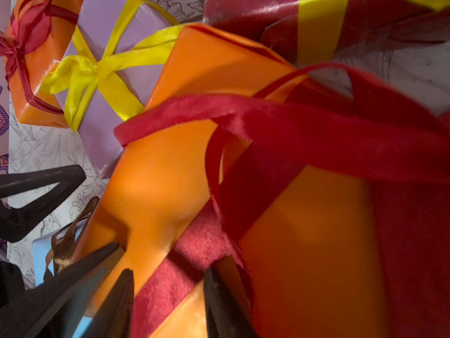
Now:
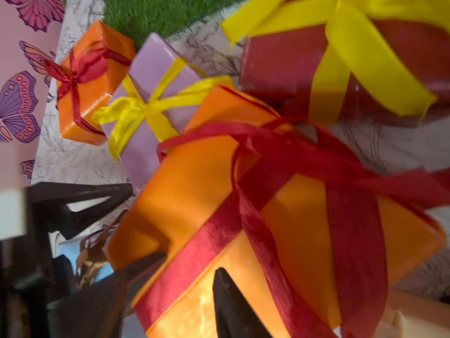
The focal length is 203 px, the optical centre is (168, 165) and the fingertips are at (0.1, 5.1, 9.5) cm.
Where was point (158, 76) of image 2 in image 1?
[110, 24]
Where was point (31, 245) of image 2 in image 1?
out of view
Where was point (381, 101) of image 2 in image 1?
out of view
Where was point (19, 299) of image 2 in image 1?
out of view
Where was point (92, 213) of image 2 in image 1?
[37, 207]
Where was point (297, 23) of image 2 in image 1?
out of view
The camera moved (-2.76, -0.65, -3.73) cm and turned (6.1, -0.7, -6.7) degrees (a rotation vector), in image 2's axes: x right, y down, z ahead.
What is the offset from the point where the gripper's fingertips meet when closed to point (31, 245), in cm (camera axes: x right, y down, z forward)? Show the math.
In image 1: out of view, so can't triangulate
Depth by eye ~ 12.8 cm
Right of the camera ~ -8.6 cm
Down from the camera ~ 4.7 cm
Offset = (right, down, depth) - fingertips = (-8.6, 4.7, 12.8) - (0.1, 5.1, 9.5) = (-8.7, -0.4, 3.3) cm
Between the fingers? no
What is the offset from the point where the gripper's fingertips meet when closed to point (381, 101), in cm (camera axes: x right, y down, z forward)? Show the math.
In image 1: out of view, so can't triangulate
Depth by eye ~ 12.2 cm
Right of the camera ~ 12.9 cm
Down from the camera ~ -3.6 cm
Offset = (right, down, depth) - fingertips = (12.9, -3.6, 12.2) - (0.1, 5.1, 9.5) = (12.8, -8.7, 2.7) cm
Between the fingers? no
